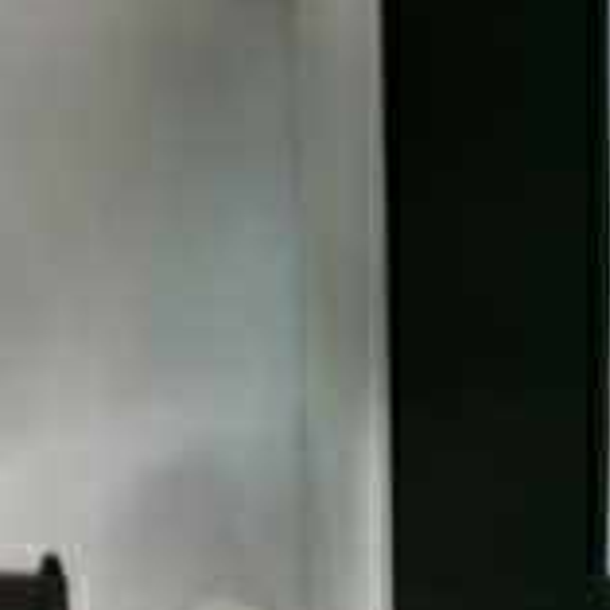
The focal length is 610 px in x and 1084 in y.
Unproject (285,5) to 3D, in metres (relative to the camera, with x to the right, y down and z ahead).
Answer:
(-0.004, -0.037, 0.135)

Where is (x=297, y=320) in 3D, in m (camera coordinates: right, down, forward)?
(-0.002, 0.002, 0.138)

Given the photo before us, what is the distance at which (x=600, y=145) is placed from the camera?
0.522 feet

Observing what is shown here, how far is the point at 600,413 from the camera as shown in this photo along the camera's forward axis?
16.2cm

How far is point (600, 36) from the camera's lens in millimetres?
158

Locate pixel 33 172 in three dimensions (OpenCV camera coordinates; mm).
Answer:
(-55, -15, 122)

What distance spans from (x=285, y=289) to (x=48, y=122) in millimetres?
53

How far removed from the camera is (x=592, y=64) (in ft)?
0.516

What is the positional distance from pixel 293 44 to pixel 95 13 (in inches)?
1.65

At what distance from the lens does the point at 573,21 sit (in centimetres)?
15.5

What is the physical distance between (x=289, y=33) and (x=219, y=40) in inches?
0.62

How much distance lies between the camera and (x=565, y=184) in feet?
0.512

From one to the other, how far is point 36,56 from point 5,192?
1.7 centimetres

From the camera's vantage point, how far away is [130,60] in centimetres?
12.6

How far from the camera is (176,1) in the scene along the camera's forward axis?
0.420ft

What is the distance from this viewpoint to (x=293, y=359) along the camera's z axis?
138 mm
